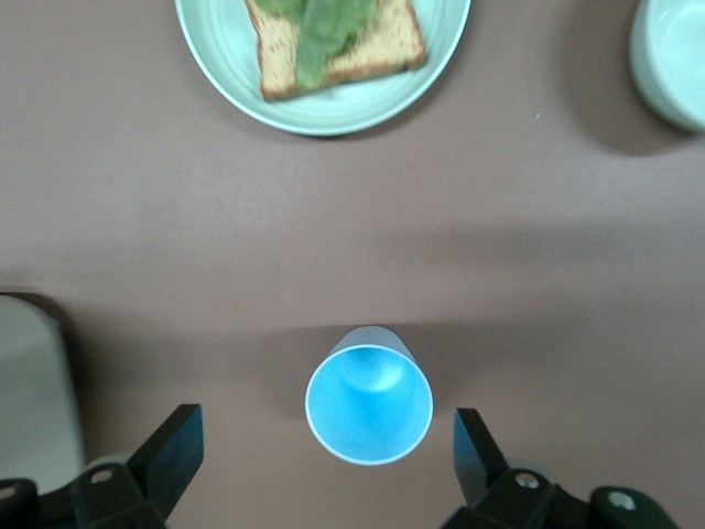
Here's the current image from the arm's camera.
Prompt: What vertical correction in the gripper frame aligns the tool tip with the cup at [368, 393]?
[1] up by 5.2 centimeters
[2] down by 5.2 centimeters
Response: 2

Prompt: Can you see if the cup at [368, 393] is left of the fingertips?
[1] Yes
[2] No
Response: 2

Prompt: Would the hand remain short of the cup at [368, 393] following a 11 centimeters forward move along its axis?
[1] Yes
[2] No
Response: 1

